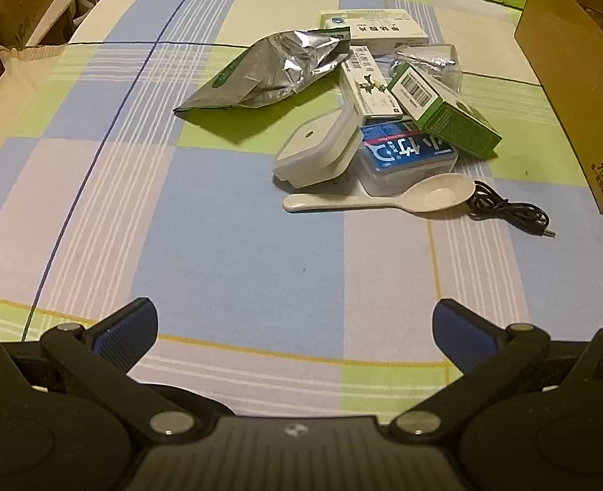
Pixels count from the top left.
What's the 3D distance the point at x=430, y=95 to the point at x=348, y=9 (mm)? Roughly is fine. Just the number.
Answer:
243
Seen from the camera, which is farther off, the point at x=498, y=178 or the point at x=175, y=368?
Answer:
point at x=498, y=178
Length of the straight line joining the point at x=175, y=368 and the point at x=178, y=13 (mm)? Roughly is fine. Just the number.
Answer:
451
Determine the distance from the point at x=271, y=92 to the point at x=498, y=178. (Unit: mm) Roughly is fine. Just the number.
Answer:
234
